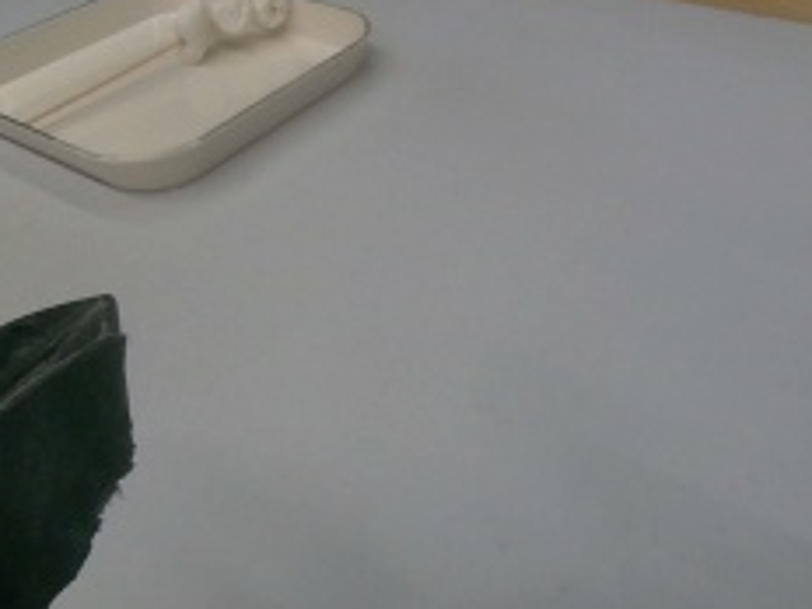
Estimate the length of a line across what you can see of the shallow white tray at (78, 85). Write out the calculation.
True size ≈ 15.5 cm
Edge pixels: (14, 142), (342, 10)
Size in pixels = √((342 − 14)² + (142 − 10)²) = 354 px
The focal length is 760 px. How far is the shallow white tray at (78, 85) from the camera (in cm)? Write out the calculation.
Depth = focal length × true size / size in pixels = 760 × 15.5 / 354 = 33.3 cm
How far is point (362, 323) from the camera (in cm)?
22.9
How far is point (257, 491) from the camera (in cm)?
18.7
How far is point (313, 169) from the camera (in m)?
0.293
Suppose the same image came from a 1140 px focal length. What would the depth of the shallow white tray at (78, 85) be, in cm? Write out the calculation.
Depth = focal length × true size / size in pixels = 1140 × 15.5 / 354 = 49.9 cm
